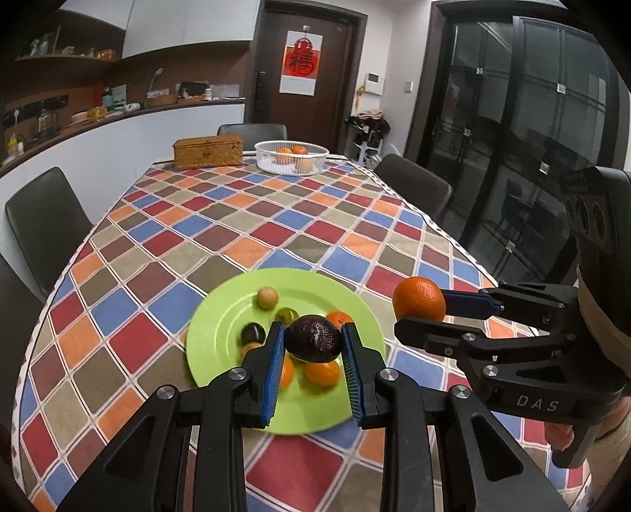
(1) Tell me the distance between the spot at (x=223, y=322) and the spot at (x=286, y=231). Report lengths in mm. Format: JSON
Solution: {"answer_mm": 243}
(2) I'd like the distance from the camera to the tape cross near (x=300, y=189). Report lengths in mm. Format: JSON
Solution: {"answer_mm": null}
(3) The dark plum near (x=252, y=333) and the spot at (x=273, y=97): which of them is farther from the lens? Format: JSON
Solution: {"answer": "spot at (x=273, y=97)"}
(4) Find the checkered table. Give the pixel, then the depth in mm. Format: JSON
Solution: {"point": [221, 236], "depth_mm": 419}
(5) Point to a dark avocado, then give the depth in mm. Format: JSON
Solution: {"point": [314, 339], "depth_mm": 107}
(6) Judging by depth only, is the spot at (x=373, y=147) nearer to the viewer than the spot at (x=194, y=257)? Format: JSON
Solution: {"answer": false}
